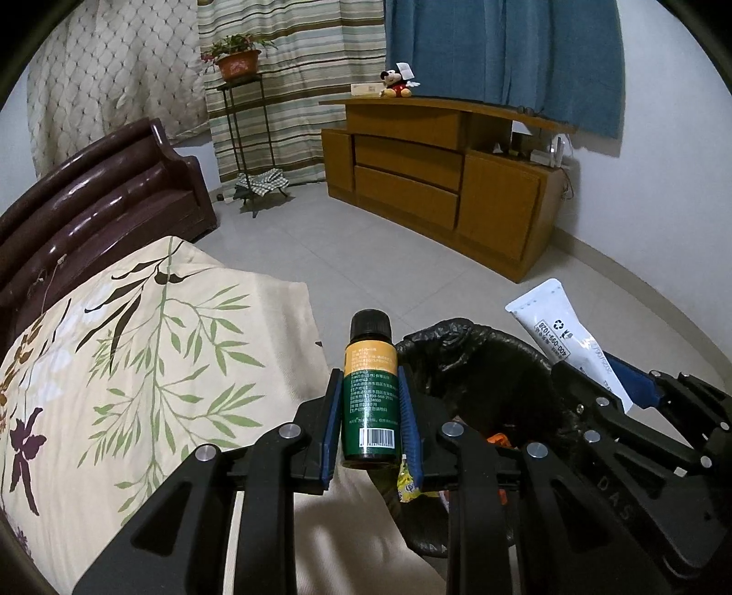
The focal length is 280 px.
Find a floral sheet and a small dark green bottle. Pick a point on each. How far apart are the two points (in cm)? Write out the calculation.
Floral sheet: pixel (174, 352), depth ≈ 16.9 cm
Small dark green bottle: pixel (369, 436), depth ≈ 9.1 cm
Difference across the image ≈ 14.5 cm
Depth difference = 16.9 − 9.1 = 7.8 cm
Distance = √(difference across the image² + depth difference²) = √(14.5² + 7.8²) = 16.5 cm
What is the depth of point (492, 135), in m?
0.97
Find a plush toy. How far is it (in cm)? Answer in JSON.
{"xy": [397, 83], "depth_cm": 109.6}
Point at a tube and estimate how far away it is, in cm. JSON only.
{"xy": [545, 311], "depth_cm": 14.3}
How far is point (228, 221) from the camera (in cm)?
171.1
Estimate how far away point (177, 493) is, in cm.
4.8
